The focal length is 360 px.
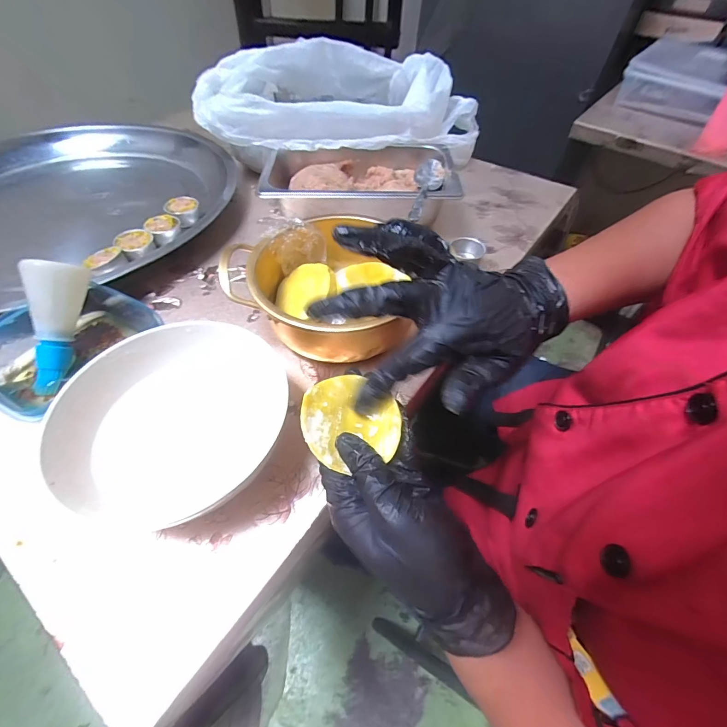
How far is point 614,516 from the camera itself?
217 mm

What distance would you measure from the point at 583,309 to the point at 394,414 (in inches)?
6.66

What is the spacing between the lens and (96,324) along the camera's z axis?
0.373 meters

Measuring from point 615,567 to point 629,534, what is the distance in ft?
0.067

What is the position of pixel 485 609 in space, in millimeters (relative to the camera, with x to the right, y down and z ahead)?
(68, 136, 197)

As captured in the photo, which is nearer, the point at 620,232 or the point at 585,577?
the point at 585,577

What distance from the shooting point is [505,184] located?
59.8 centimetres

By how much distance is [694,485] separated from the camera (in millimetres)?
183

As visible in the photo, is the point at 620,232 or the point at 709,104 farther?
the point at 709,104

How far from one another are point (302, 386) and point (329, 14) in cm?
194.7

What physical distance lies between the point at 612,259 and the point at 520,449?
24.1 cm

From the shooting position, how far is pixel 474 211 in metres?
0.539

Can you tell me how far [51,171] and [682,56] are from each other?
4.791 feet

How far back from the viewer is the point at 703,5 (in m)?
0.879

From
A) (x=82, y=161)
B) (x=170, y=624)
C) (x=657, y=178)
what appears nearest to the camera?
(x=170, y=624)

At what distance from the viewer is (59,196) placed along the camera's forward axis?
0.548 metres

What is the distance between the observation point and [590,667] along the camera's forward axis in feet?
0.741

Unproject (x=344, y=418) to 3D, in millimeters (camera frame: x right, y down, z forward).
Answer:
(-13, 38, 248)

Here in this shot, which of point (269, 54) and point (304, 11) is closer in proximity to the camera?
point (269, 54)

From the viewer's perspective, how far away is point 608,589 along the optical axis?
19.9 centimetres

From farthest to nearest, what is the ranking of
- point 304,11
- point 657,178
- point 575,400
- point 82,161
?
1. point 304,11
2. point 657,178
3. point 82,161
4. point 575,400

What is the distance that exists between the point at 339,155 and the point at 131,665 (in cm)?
59.2

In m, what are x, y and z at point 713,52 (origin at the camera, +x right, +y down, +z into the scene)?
(0.875, -0.777, 0.889)
